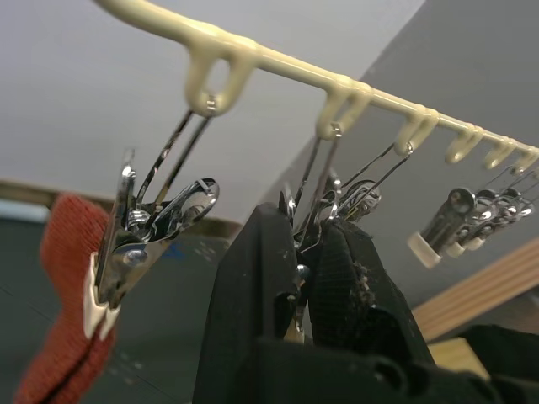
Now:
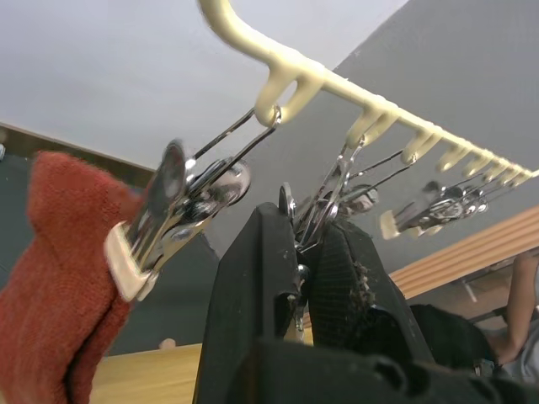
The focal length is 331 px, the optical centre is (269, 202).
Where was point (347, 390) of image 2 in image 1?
on the gripper
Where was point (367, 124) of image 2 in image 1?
moved
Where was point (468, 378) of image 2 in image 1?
on the gripper
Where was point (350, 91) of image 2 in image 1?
moved
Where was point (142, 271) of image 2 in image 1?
moved
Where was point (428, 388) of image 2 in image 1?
on the gripper
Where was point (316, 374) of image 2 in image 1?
on the gripper
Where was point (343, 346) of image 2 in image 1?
on the gripper
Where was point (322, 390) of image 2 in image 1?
on the gripper
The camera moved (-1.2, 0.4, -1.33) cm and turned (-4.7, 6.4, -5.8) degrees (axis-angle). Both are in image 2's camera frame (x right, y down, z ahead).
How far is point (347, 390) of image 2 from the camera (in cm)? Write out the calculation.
Same point in image 1: it moves with the camera, so can't triangulate
Depth ≈ 4.6 cm
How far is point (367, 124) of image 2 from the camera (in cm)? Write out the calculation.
Same point in image 1: it moved, so can't triangulate
Depth ≈ 9.3 cm
